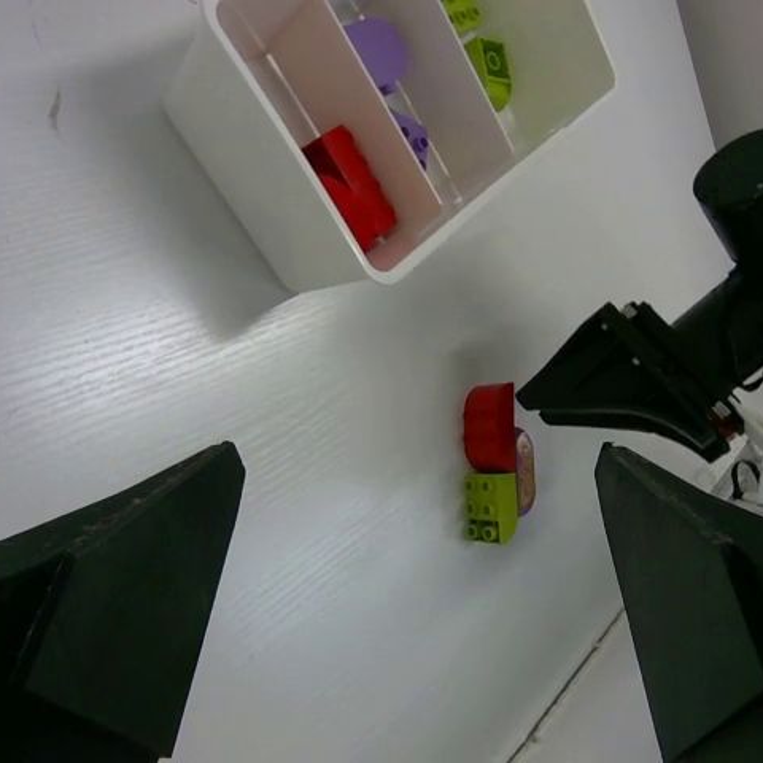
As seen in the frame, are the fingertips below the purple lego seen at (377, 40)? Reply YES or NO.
YES
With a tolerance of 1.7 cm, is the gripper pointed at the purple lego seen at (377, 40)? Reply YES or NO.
NO
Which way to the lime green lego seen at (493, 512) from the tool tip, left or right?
Right
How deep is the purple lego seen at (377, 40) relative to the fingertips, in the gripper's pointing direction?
32.0 cm
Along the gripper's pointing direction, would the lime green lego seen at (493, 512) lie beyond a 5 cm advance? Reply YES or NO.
YES
